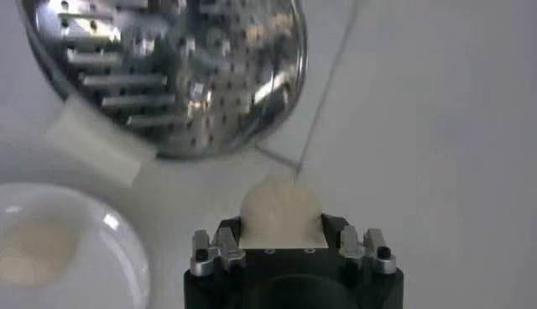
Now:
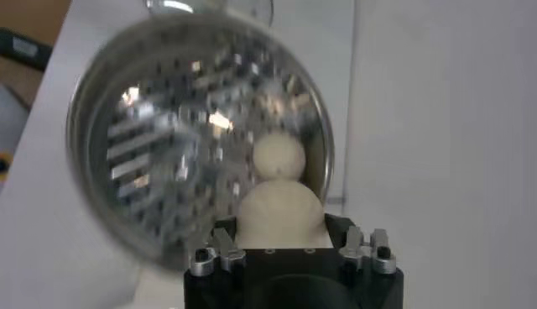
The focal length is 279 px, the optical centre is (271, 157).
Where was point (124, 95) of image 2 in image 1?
out of view
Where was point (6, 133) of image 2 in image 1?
out of view
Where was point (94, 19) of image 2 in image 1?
out of view
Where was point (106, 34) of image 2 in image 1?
out of view
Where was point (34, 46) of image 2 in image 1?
out of view
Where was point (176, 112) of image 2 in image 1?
out of view
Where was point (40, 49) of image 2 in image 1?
out of view
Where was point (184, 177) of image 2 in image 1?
[143, 54]
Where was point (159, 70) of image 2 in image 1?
out of view
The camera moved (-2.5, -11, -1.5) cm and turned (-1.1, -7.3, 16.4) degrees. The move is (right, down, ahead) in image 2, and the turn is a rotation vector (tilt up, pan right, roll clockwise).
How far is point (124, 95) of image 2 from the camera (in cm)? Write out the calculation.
In image 1: out of view, so can't triangulate
Estimated depth ~ 33.7 cm
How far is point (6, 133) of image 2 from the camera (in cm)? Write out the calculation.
In image 1: out of view, so can't triangulate
Estimated depth ~ 81.1 cm
